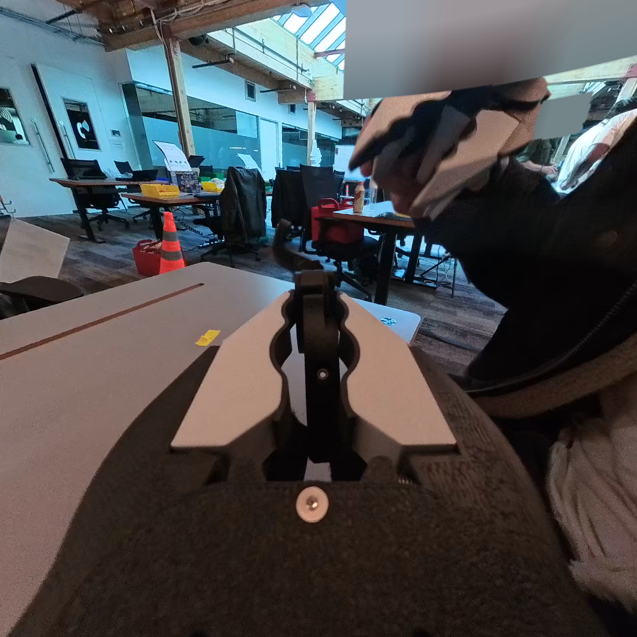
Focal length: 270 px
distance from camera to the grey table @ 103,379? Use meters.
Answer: 0.419
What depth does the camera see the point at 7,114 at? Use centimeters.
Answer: 454.9
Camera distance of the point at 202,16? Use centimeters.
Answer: 416.5
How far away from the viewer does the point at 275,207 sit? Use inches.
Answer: 136.4
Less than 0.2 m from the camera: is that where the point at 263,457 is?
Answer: yes
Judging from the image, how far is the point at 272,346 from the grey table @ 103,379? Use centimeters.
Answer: 46.4
